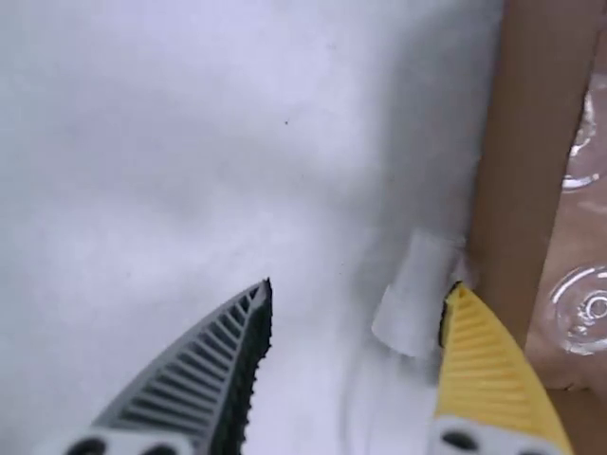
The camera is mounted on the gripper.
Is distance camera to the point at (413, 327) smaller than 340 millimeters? yep
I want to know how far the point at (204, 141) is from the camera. around 139 millimeters
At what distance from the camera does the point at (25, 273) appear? around 156 millimeters
